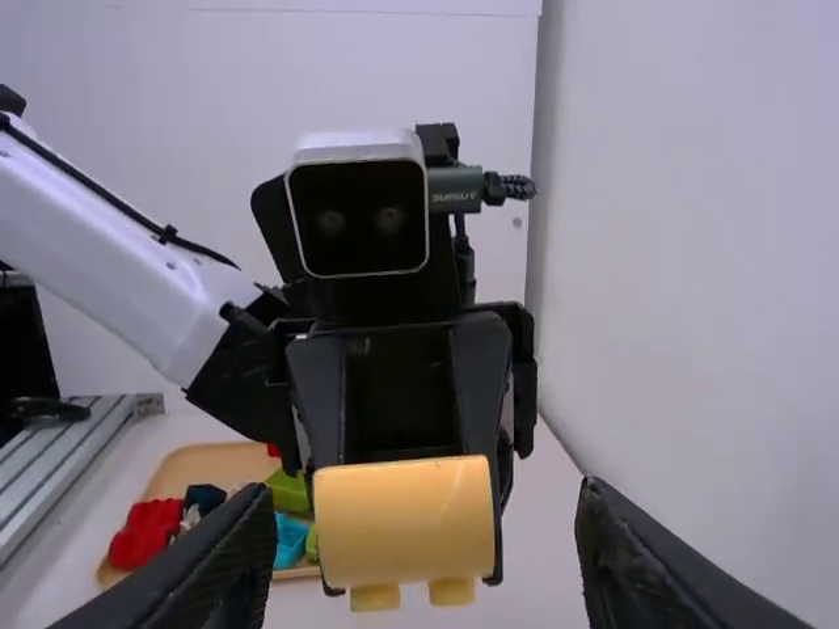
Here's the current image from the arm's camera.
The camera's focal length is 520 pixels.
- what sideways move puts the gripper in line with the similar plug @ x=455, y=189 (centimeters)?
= right by 1.0
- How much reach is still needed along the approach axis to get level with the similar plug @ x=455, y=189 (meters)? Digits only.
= 0.100
